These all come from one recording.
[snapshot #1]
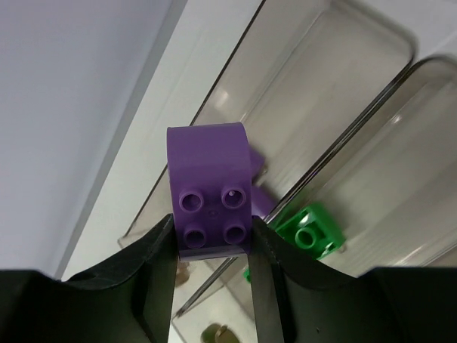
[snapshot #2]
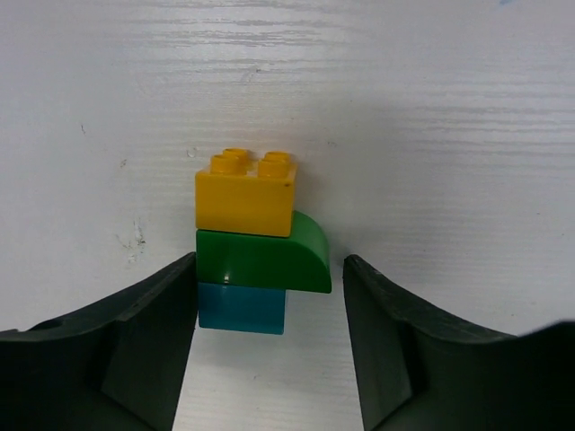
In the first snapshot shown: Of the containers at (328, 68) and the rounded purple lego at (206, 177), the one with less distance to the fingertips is the rounded purple lego.
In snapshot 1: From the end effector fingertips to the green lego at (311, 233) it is 2.9 inches.
